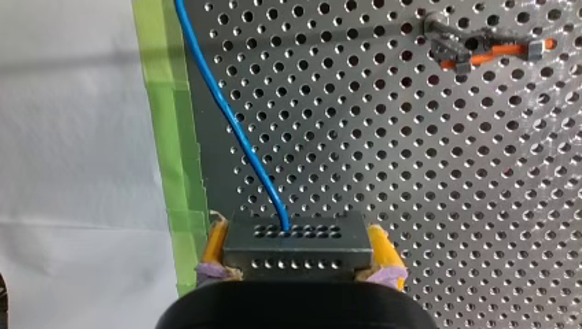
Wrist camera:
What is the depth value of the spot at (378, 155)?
About 0.355 metres.
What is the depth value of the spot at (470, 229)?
About 0.365 metres.
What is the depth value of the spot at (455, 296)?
About 0.395 metres.
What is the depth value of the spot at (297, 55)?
About 0.330 metres.
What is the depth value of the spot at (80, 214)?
About 0.446 metres.
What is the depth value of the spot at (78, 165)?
About 0.420 metres.
